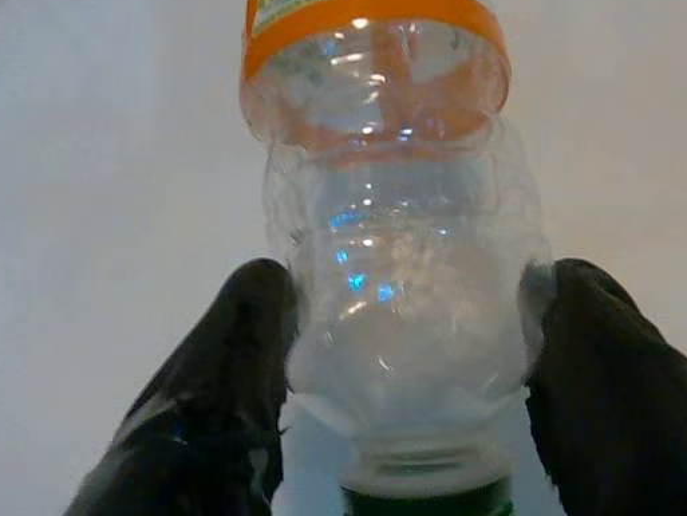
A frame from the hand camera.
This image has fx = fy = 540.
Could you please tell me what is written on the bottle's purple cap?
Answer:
The cap is green, not purple.
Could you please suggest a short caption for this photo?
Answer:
Gripper holding an upside-down plastic bottle
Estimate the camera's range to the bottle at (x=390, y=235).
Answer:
0.088 m.
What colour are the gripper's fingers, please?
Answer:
Black
